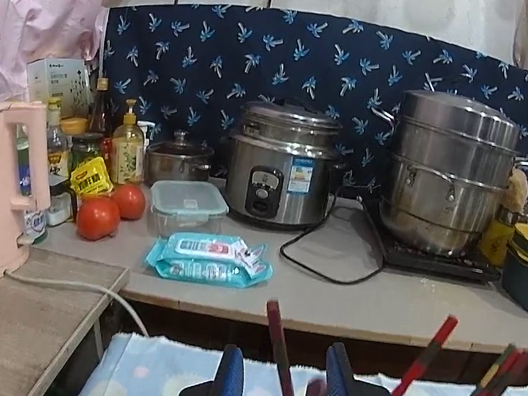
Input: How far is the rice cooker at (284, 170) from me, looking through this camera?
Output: 76.7 centimeters
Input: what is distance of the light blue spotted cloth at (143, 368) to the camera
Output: 42.4 centimeters
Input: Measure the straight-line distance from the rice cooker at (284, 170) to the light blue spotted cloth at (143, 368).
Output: 49.3 centimeters
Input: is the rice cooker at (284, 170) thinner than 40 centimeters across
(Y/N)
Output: Y
